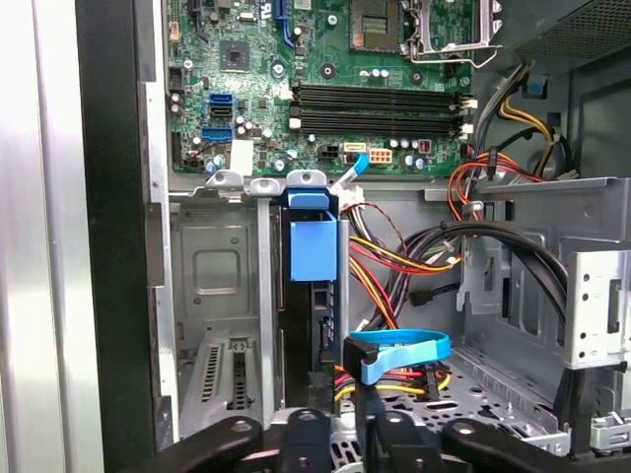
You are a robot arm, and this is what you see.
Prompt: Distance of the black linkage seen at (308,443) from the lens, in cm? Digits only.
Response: 9.6

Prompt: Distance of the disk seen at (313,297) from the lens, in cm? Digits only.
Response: 17.6

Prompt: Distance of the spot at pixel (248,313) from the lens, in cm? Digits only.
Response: 32.1

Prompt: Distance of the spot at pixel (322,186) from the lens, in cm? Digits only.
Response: 16.6

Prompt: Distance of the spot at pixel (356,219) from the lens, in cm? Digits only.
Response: 30.7

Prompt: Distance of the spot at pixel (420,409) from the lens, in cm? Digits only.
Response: 23.5

